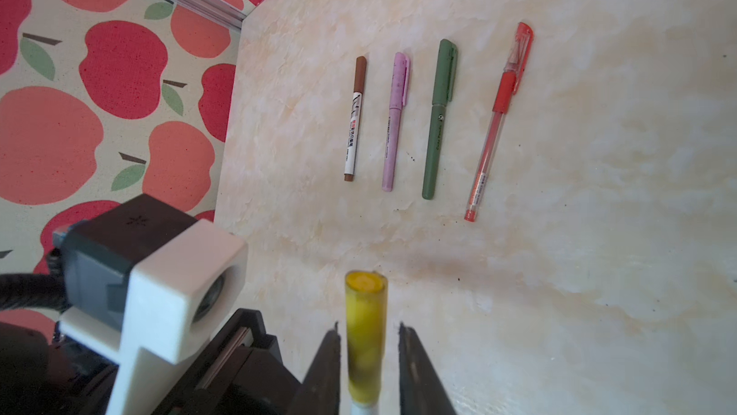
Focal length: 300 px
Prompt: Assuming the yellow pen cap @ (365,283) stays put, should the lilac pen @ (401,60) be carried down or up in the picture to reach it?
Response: down

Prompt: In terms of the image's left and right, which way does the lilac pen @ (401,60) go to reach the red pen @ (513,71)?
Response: right

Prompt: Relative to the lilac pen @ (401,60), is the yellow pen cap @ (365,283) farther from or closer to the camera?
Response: closer

